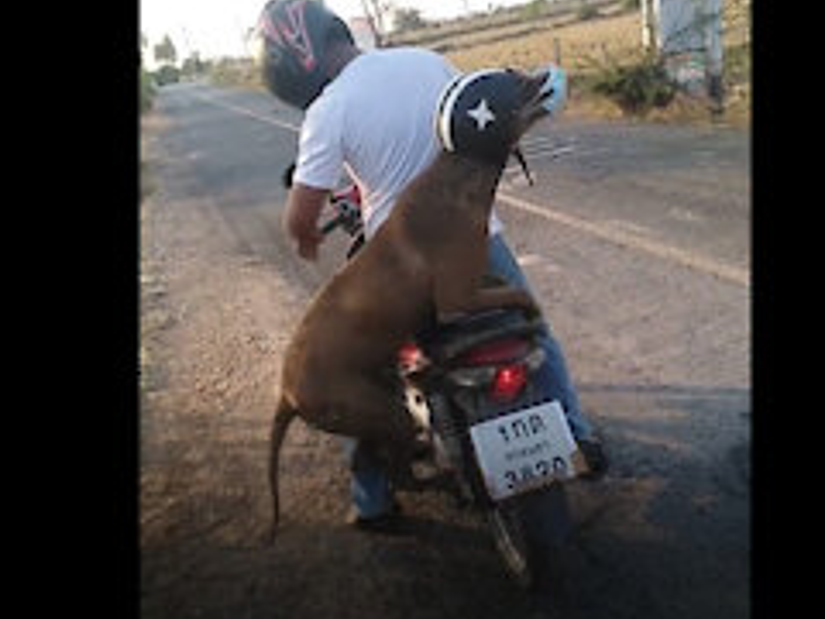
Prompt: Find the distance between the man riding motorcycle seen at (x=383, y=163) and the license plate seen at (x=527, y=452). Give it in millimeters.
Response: Roughly 723 millimeters

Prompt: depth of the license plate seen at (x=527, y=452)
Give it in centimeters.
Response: Roughly 218.9 centimeters

